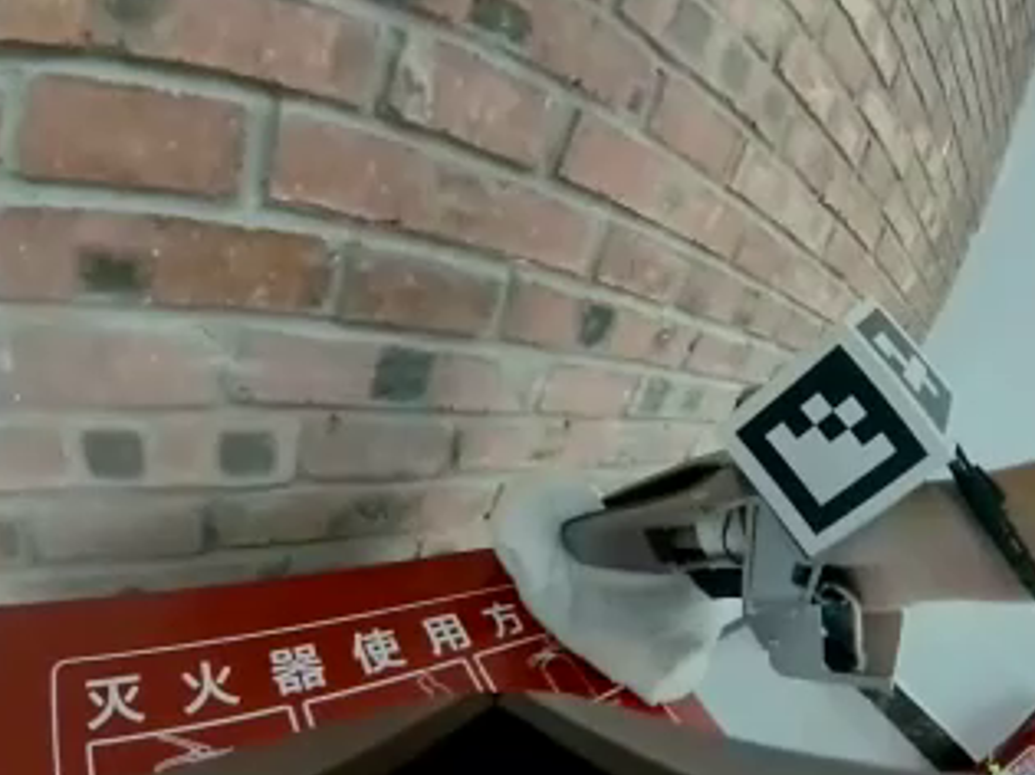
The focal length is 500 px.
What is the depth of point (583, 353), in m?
0.417
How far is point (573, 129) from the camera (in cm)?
29.2
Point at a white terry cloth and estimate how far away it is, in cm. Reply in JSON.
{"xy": [645, 628], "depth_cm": 26.6}
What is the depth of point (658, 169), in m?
0.344
